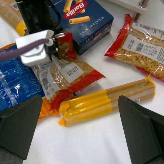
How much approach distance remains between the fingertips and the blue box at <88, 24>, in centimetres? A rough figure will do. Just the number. 29
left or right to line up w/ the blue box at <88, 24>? right
